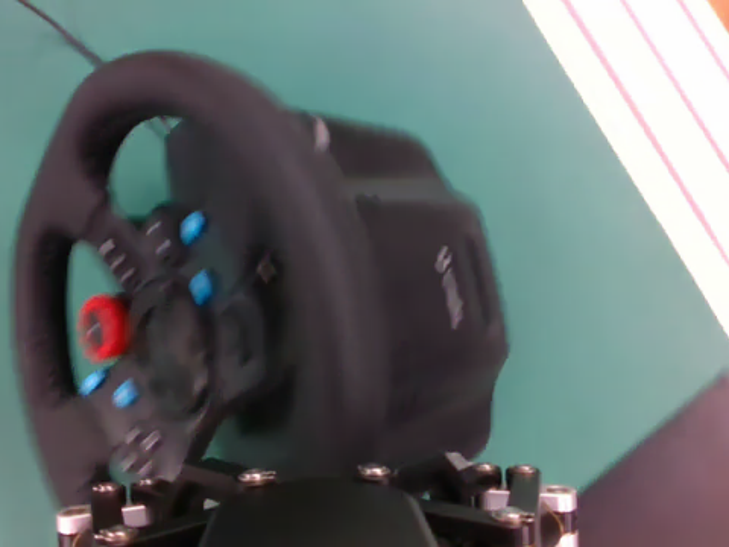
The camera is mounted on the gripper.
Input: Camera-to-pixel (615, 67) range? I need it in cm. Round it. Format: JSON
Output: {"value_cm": 55}
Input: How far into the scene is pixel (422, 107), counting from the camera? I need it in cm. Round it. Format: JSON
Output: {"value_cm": 53}
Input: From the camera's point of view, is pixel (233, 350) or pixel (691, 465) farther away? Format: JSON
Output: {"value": "pixel (691, 465)"}
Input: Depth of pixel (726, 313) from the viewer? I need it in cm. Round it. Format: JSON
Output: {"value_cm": 54}
